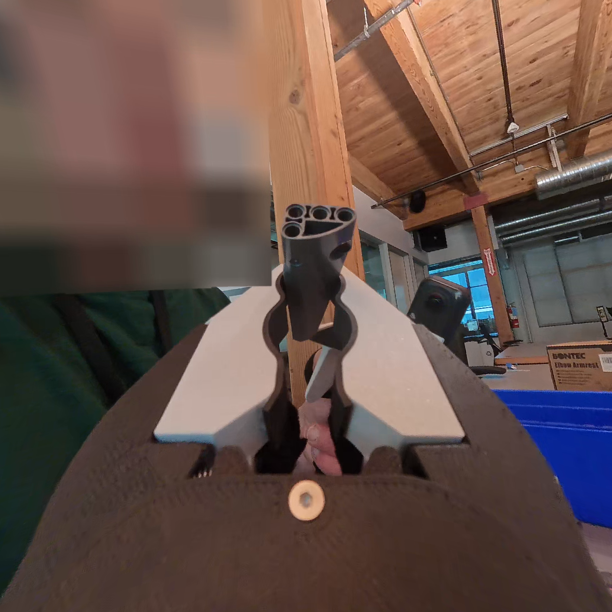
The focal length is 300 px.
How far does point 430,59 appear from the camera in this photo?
2672mm

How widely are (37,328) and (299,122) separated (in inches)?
30.36

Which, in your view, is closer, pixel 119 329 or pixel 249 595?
pixel 249 595

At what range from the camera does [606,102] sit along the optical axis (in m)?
3.425

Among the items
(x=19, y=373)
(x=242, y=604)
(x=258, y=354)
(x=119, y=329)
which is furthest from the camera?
(x=119, y=329)

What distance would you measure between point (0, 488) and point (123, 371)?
12.1 centimetres

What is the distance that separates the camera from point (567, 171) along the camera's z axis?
3.573 m

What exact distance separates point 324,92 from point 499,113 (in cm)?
386.5

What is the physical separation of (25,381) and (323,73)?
99.7cm

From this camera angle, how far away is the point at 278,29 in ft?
2.765

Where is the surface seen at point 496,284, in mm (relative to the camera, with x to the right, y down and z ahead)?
(2928, -346, 4543)

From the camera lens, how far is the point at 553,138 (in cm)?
314.5

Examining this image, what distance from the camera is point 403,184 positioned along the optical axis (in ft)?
16.024

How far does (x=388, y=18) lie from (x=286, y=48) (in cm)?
151.1

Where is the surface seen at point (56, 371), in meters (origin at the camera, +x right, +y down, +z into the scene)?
(-0.199, 0.051, 0.246)

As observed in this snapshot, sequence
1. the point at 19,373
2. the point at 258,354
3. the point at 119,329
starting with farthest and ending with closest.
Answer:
the point at 119,329 > the point at 19,373 > the point at 258,354

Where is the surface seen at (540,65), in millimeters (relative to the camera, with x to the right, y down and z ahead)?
(2342, -2403, 2838)

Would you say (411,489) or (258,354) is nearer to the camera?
(411,489)

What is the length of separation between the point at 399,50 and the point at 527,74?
1806 millimetres

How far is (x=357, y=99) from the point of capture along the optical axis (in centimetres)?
304.7

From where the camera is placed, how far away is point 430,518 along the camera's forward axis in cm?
4.9

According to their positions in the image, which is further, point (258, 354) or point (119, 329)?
point (119, 329)

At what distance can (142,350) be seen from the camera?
31.9 cm
